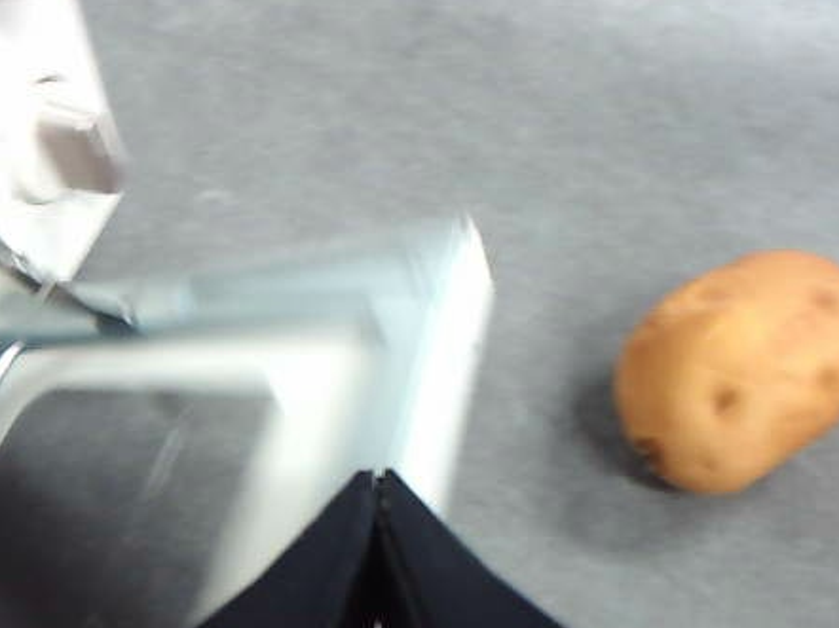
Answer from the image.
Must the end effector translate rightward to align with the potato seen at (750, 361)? Yep.
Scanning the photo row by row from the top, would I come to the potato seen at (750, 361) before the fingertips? Yep.
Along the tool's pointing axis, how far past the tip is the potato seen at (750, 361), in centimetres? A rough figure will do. Moving straight along its axis, the tool tip reaches the level of the potato seen at (750, 361) after 13 cm.
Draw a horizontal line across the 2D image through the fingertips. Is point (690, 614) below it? Yep.
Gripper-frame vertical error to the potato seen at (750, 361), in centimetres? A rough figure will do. The up/down offset of the potato seen at (750, 361) from the tool axis, in the end effector's frame, is 3 cm down.
